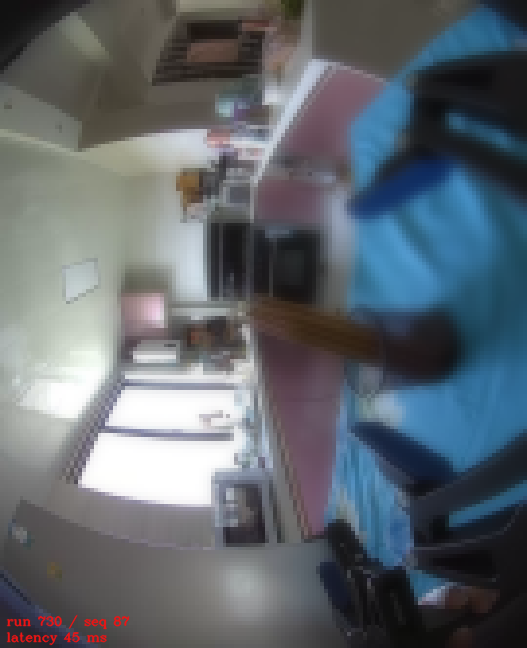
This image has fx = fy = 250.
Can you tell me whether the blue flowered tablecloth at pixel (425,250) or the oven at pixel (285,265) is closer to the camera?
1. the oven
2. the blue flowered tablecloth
2
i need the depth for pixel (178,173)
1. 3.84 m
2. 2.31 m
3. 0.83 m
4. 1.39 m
2
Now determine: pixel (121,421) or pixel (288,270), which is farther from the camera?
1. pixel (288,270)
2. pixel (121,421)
1
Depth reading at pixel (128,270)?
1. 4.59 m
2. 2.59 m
2
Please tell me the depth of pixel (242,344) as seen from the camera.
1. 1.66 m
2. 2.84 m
2
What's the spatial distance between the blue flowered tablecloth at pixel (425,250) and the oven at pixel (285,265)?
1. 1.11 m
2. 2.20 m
2
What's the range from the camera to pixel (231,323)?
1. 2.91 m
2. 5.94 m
1
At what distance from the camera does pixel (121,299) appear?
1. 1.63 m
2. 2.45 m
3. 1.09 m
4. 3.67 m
2
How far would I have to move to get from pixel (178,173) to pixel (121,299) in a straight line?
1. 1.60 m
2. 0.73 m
1
